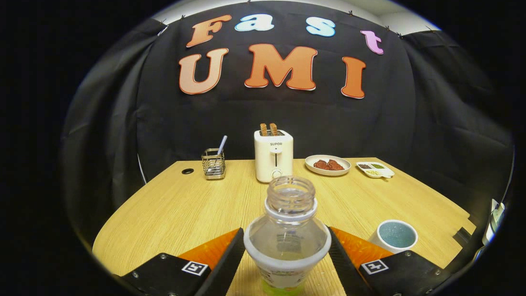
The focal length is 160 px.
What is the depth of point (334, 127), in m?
0.743
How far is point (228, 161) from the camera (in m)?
0.634
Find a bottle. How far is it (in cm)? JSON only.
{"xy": [287, 237], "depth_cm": 9.2}
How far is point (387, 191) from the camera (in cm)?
43.4
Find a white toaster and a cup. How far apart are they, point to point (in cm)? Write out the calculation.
White toaster: at (273, 145), depth ≈ 41.9 cm
Cup: at (394, 237), depth ≈ 19.7 cm
Difference in the image plane ≈ 30.3 cm
Depth difference = 41.9 - 19.7 = 22.2 cm
Distance = √(difference in the image plane² + depth difference²) = √(30.3² + 22.2²) = 37.6 cm
